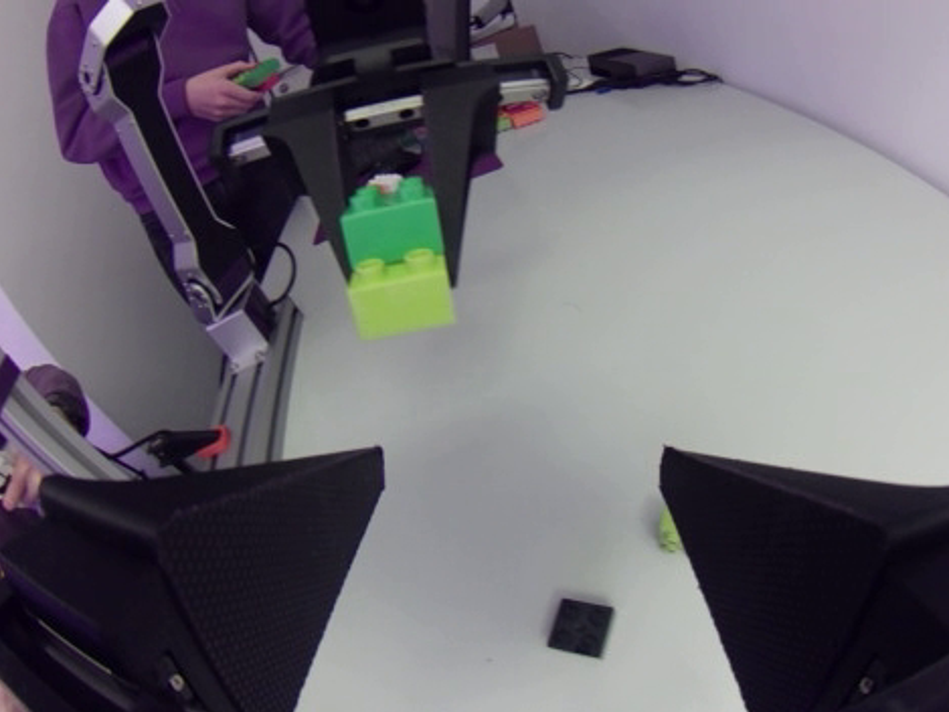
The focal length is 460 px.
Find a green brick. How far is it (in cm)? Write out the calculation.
Position in the image: (399, 294)
Opposite edges: (351, 302), (447, 284)
Size in pixels = √((447 - 351)² + (302 - 284)²) = 98 px
Actual size ≈ 3.0 cm
Depth = focal length × actual size / size in pixels = 460 × 3.0 / 98 = 14.1 cm
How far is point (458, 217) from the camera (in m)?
0.156
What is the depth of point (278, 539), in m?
0.063
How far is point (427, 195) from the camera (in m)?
0.148
